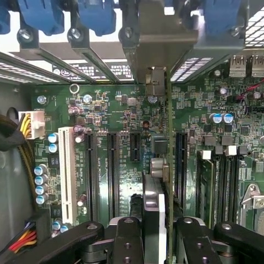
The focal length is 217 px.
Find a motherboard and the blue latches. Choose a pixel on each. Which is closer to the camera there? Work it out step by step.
Motherboard: at (125, 115), depth ≈ 19.4 cm
Blue latches: at (97, 14), depth ≈ 7.2 cm
Compare the depths: 7.2 < 19.4
Closer: blue latches
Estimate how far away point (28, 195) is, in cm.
20.0
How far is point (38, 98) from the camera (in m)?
0.193
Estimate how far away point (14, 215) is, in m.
0.181
